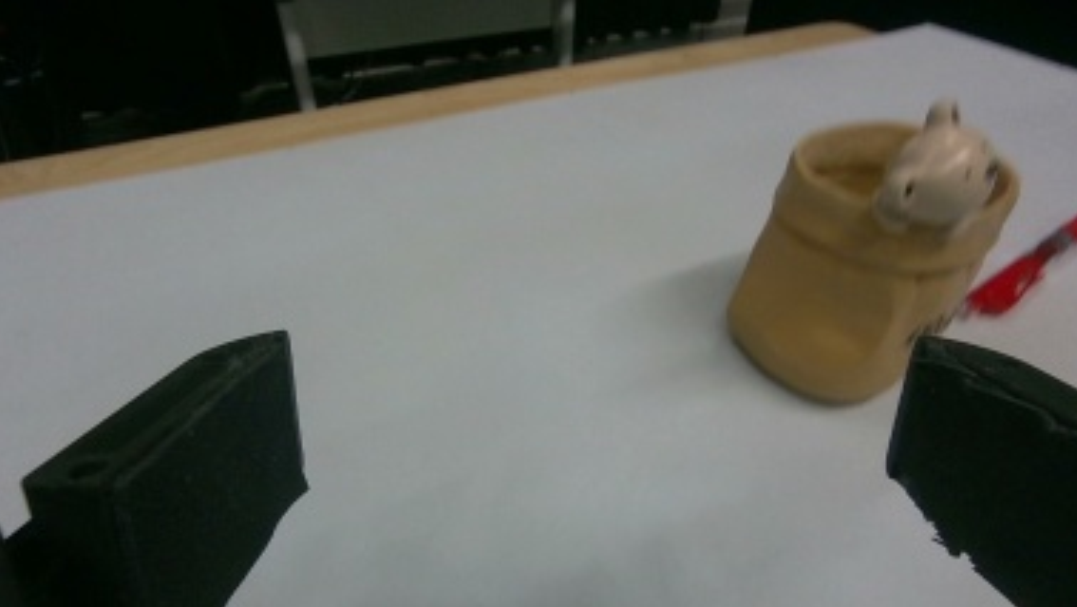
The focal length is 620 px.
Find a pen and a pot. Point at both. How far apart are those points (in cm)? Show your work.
Pen: at (1038, 257), depth ≈ 28.9 cm
Pot: at (856, 260), depth ≈ 19.5 cm
Gap in the image plane ≈ 13.6 cm
Depth gap = 28.9 − 19.5 = 9.4 cm
Total distance = √(gap in the image plane² + depth gap²) = √(13.6² + 9.4²) = 16.5 cm
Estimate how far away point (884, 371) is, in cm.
21.7
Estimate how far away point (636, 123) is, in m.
0.41
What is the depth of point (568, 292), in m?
0.28
